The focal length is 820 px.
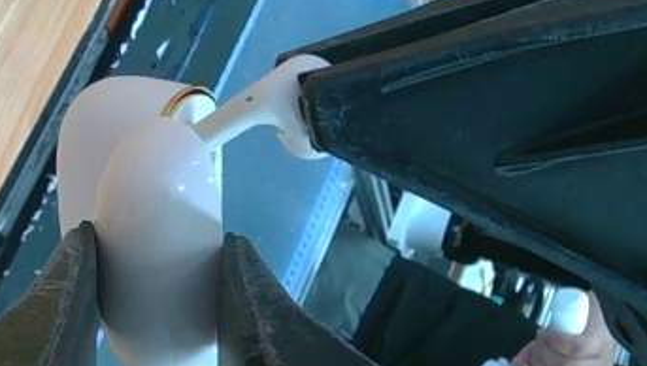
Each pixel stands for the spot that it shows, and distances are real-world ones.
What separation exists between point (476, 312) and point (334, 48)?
876mm

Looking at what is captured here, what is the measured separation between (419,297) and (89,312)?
0.954m

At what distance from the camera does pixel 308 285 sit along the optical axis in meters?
0.968

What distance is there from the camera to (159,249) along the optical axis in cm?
13.0

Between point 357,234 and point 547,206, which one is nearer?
point 547,206

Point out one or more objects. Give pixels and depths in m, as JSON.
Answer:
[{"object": "white charging case", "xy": [163, 229], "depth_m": 0.130}]

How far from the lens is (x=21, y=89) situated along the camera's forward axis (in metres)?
0.356

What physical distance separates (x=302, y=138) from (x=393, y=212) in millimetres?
1035

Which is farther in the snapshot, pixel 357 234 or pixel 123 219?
pixel 357 234

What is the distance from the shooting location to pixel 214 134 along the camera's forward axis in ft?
0.476

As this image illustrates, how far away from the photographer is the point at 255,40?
587mm

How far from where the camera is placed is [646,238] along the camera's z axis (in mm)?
157

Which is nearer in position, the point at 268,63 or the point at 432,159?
the point at 432,159

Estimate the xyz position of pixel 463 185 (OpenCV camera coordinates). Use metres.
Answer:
(0.023, 0.000, 0.147)

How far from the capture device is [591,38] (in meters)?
0.141

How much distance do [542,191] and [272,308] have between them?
6.2 centimetres

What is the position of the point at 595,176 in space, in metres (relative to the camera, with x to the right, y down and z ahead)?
(0.046, -0.001, 0.151)

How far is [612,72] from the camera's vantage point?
0.144 m
